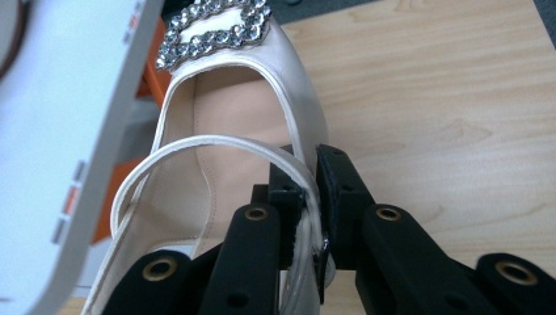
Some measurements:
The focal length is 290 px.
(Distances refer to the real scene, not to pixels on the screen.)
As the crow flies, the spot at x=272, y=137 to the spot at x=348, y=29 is 9 inches.
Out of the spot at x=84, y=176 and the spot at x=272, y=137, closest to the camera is the spot at x=84, y=176.
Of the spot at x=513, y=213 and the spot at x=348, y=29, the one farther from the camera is the spot at x=348, y=29.
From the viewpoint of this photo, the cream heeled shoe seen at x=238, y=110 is 7 inches away.
